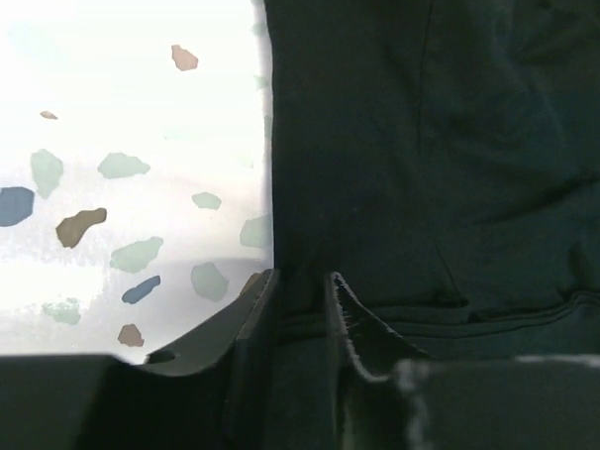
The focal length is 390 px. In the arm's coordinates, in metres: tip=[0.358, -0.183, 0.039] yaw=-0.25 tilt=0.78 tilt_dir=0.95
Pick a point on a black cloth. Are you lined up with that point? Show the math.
Black cloth: pixel (453, 110)
Where the gripper would land if it went straight down: (283, 262)
Offset right in the picture ~ 0.084 m
Offset up in the picture ~ 0.071 m
Picture right, in the arm's axes = (cos(yaw), sin(yaw)) = (cos(-0.25), sin(-0.25)) = (0.969, -0.247)
Picture up, in the arm's axes = (-sin(yaw), cos(yaw)) = (0.247, 0.969)
Move = offset right * picture right + offset up * picture up = 0.084 * (0.969, -0.247) + 0.071 * (0.247, 0.969) = (0.099, 0.048) m
New position = tip + move = (0.358, -0.183) + (0.099, 0.048) = (0.457, -0.135) m
Length of the move = sqrt(0.099**2 + 0.048**2) = 0.110 m
Lined up (within 0.02 m)? 0.110 >= 0.02, so no
